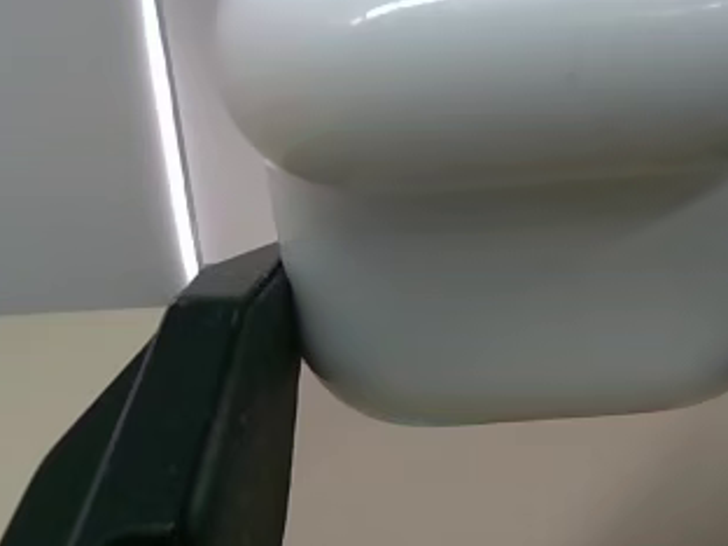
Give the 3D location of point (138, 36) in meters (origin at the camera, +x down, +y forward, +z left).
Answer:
(-0.222, 0.867, 0.209)

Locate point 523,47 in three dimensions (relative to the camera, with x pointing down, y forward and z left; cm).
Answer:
(-1.7, 6.6, -1.2)

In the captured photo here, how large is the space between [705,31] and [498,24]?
0.015 metres

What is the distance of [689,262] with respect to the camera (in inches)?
3.21

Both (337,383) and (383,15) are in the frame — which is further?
(337,383)

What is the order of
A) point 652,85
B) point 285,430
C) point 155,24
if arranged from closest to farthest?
point 652,85 < point 285,430 < point 155,24

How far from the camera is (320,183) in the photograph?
7.9cm

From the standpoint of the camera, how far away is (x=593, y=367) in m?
0.088

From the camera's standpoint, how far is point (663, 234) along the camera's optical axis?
81mm

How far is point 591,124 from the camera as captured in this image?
6.9 centimetres

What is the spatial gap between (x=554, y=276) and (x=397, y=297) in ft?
0.048

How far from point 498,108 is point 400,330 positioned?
28 mm

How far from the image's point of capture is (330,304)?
90mm

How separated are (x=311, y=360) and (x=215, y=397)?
0.027 metres

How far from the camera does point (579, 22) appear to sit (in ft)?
0.216

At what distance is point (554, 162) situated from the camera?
7.2 cm

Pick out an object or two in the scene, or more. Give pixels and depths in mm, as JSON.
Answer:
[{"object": "white case", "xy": [540, 162], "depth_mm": 72}]
